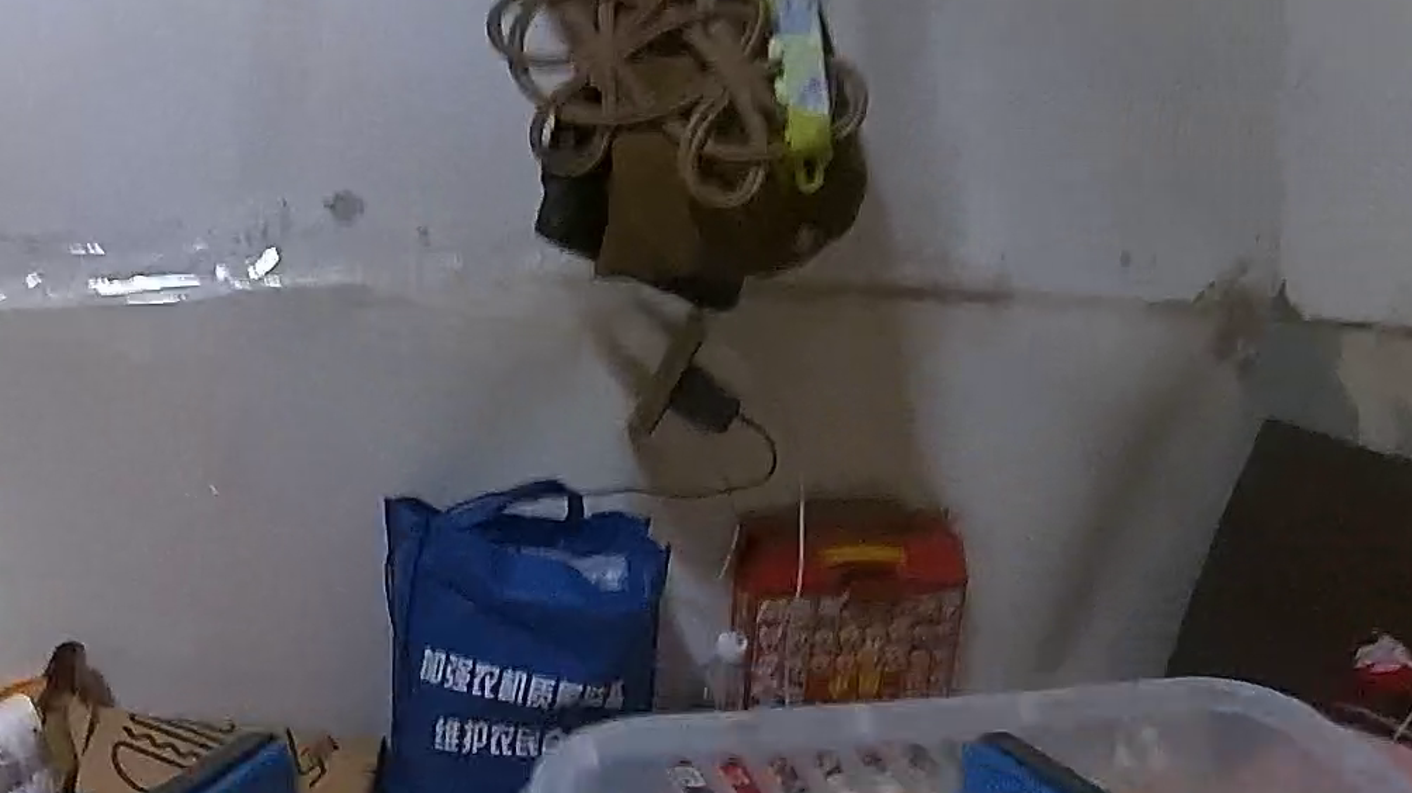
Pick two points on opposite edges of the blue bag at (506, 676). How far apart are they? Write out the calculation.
Real size: about 24.9 cm
Edge pixels: (392, 672), (656, 683)
Size in the image = sqrt((656 - 392)^2 + (683 - 672)^2) = 264 px
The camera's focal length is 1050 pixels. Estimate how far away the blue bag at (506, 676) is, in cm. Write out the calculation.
Depth = focal length * real size / size in the image = 1050 * 24.9 / 264 = 99.0 cm
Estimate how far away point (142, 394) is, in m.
0.932
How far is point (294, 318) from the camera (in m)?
0.952
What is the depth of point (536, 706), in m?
0.928
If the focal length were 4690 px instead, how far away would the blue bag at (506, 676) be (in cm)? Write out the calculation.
Depth = focal length * real size / size in the image = 4690 * 24.9 / 264 = 442.4 cm
